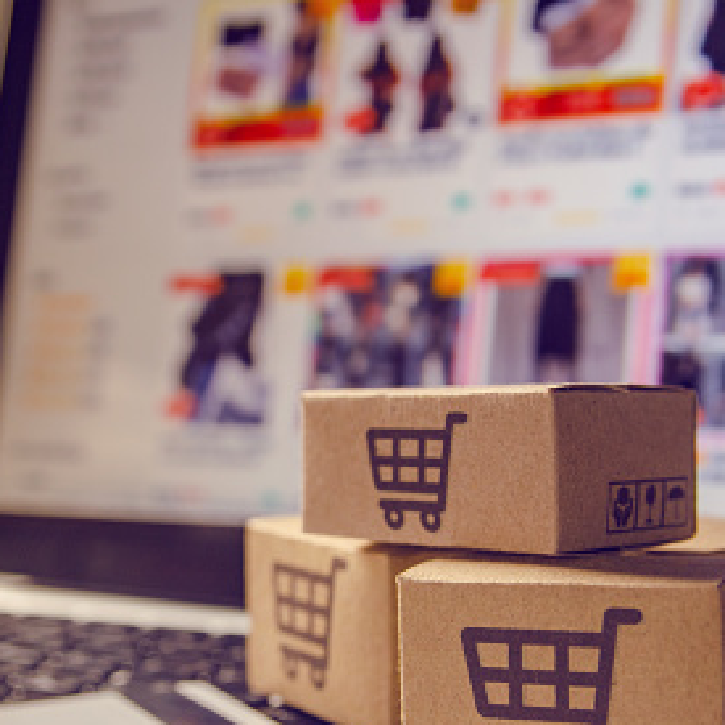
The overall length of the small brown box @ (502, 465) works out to 6.1 centimetres.
